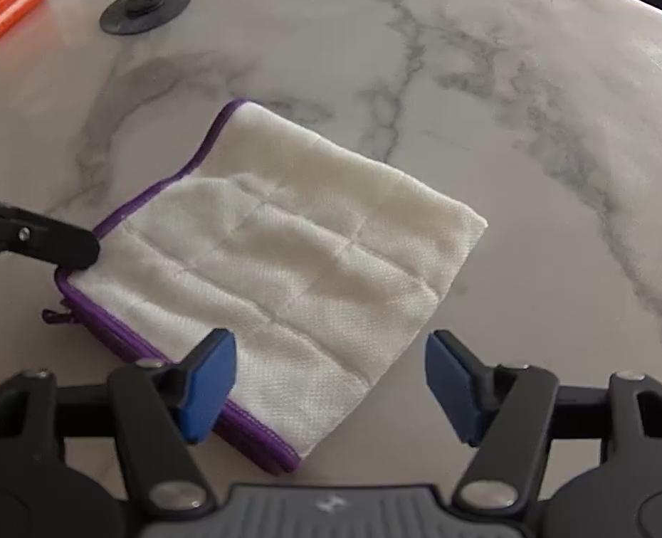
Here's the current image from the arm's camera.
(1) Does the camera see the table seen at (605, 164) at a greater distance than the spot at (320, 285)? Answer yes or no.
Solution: Yes
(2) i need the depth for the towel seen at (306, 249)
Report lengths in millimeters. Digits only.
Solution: 230
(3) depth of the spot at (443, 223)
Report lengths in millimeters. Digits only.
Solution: 234
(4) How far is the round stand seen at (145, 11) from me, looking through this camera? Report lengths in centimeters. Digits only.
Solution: 39.0
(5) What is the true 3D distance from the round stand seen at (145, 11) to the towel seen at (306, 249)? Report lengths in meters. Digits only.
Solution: 0.299
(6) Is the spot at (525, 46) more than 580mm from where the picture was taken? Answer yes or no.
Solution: No
